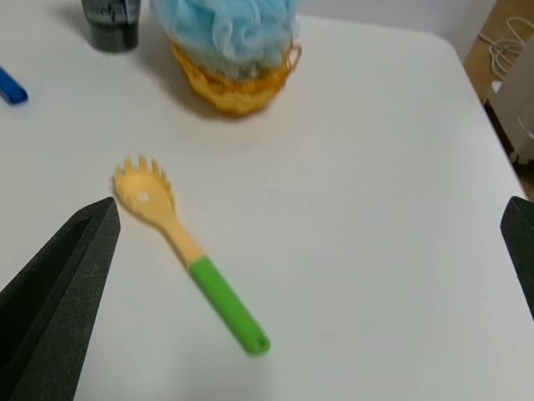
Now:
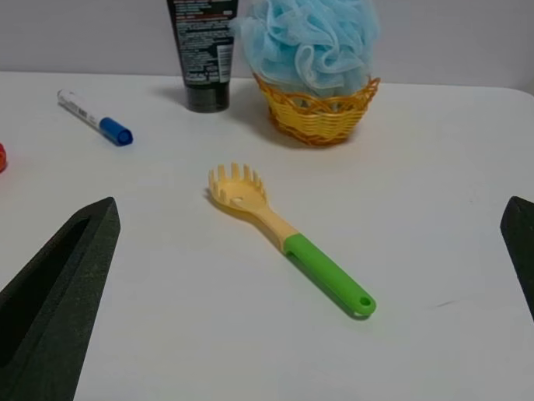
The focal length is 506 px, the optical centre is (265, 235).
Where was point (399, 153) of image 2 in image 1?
[314, 129]
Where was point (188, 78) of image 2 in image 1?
[90, 16]
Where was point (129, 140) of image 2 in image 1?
[24, 99]
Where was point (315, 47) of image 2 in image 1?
[234, 20]
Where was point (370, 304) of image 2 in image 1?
[265, 344]
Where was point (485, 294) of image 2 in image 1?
[368, 320]
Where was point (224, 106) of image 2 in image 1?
[132, 45]
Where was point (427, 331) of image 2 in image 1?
[314, 364]
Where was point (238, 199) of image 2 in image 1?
[145, 204]
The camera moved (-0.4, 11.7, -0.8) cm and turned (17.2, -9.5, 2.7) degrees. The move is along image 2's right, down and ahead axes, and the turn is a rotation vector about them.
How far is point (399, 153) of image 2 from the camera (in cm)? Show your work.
Match in image 1: (314, 129)
Lens distortion: small
With the camera's turn undone = (314, 129) rotated by (-17.2, 9.5, -2.7) degrees = (398, 278)
Disparity in y = 278 - 153 = 125 px
Pixels from centre = 278 - 235 = 43 px
Depth = (focal length · move down - pixels from centre · move ahead) / disparity = (506 · 11.7 - 43 · (-0.8)) / 125 = (5920.2 - (-34.4)) / 125 = 5954.6 / 125 = 47.6 cm
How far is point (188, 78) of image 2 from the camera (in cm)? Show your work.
Match in image 1: (90, 16)
Lens distortion: small
With the camera's turn undone = (90, 16) rotated by (-17.2, 9.5, -2.7) degrees = (184, 191)
Disparity in y = 191 - 78 = 113 px
Pixels from centre = 191 - 235 = -44 px
Depth = (focal length · move down - pixels from centre · move ahead) / disparity = (506 · 11.7 - (-44) · (-0.8)) / 113 = (5920.2 - 35.2) / 113 = 5885 / 113 = 52.1 cm
